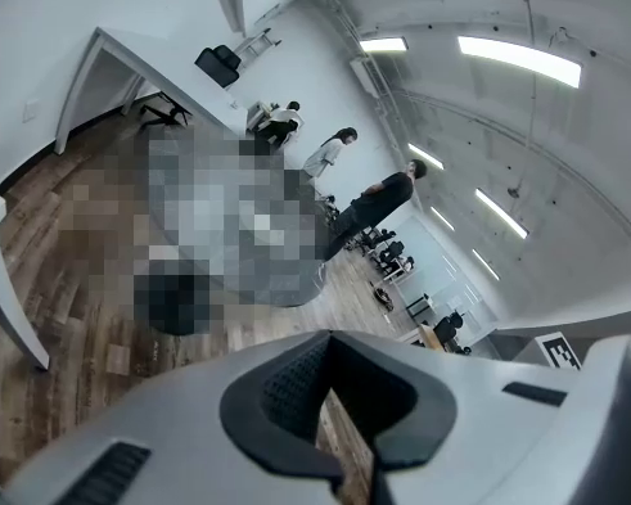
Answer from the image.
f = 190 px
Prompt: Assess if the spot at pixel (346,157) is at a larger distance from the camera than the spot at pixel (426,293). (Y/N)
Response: N

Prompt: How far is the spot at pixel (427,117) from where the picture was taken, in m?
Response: Approx. 3.69 m

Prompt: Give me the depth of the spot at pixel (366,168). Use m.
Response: Approx. 5.26 m

